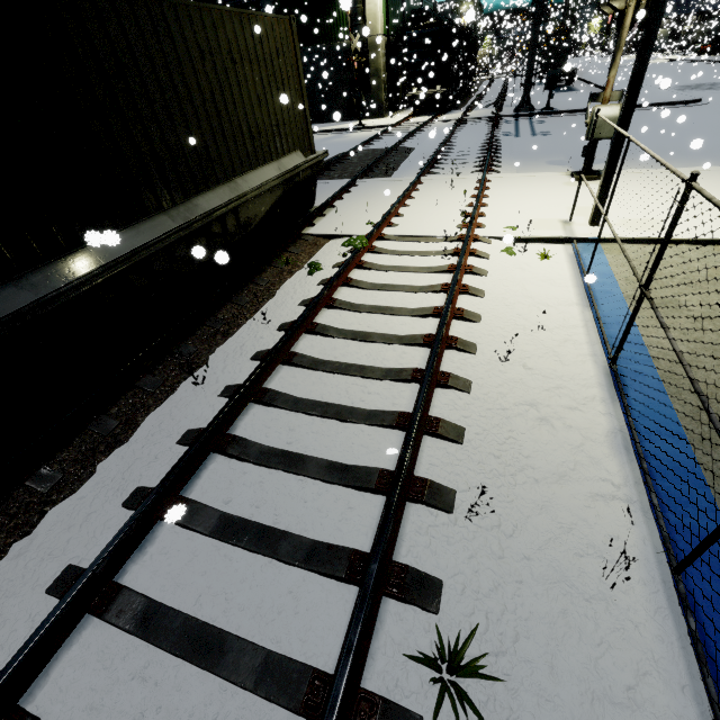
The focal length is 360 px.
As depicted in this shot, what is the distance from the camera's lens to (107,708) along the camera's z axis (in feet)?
7.68

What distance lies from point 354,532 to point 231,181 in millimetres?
6346

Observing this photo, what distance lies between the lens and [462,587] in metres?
2.68

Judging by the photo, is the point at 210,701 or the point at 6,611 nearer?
the point at 210,701

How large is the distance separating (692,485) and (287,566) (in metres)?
3.57

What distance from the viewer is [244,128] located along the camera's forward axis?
6.84 m

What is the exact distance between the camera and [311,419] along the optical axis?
416cm

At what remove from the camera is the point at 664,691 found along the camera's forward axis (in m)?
2.21

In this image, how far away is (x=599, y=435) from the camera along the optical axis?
369 cm

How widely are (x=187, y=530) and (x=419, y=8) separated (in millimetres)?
45370

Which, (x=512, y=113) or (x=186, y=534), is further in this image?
(x=512, y=113)

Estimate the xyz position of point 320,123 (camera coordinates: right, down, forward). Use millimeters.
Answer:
(-3365, -19950, 30328)

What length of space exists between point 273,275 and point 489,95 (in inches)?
1580

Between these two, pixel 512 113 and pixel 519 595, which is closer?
pixel 519 595

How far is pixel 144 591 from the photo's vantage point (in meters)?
2.87

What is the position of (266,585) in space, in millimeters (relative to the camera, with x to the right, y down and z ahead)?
(-733, 1760, 2809)

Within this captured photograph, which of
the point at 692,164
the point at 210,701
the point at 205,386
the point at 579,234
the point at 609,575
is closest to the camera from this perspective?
the point at 210,701

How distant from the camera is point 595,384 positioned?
4.24 metres

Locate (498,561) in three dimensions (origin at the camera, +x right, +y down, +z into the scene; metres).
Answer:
(1.09, 1.59, 2.84)

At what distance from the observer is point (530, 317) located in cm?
545

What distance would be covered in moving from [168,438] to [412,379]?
116 inches

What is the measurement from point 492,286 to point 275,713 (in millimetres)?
5928

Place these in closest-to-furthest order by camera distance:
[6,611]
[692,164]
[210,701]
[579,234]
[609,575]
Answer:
[210,701] < [609,575] < [6,611] < [579,234] < [692,164]
